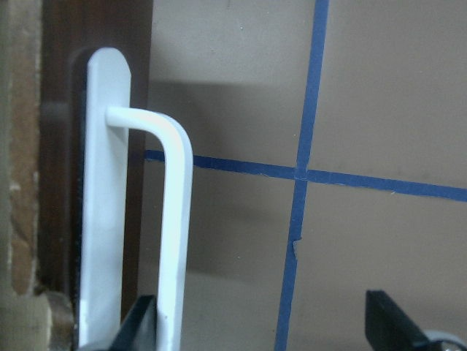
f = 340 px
Homework: given the wrist camera view, must the robot's hand move up or down to point directly at the white handle at (109,115)?
[A] up [B] down
A
the depth at the white handle at (109,115)?
[A] 5 in [B] 8 in
A
Operator check: the white handle at (109,115) left or right of TCP?
[A] right [B] left
B
